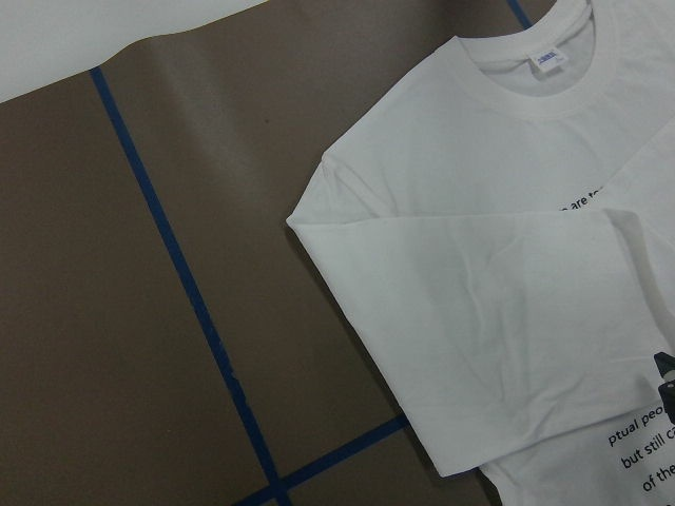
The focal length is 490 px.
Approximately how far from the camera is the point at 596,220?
1.448 feet

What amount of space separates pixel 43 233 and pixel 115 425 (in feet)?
0.563

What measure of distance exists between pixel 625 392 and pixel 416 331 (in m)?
0.180

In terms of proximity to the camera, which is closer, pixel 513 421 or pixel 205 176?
pixel 513 421

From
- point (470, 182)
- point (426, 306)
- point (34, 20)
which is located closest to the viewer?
point (426, 306)

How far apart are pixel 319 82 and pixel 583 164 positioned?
10.17 inches

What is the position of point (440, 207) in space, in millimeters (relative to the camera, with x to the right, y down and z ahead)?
(91, -44, 437)

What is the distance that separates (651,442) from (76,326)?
18.85 inches

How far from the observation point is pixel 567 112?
1.534ft

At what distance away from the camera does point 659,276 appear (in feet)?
1.410

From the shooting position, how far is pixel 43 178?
0.424 meters

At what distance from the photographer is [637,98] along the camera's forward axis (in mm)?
475

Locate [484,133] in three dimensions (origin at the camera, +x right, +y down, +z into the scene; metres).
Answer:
(0.136, -0.114, 0.457)

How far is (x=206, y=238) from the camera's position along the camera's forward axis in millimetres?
420

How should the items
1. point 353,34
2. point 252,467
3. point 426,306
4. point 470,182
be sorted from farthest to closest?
point 353,34 → point 470,182 → point 426,306 → point 252,467

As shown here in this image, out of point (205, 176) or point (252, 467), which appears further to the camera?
point (205, 176)

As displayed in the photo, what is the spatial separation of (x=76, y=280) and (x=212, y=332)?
0.398ft

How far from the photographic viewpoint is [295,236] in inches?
16.72

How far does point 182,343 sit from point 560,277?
32.5 centimetres

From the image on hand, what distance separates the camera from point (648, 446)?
0.400 m

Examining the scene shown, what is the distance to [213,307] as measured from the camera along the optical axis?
1.334ft

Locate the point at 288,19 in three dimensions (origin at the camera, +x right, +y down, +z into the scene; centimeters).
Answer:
(-4.8, -22.9, 47.4)

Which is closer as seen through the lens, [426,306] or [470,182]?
[426,306]
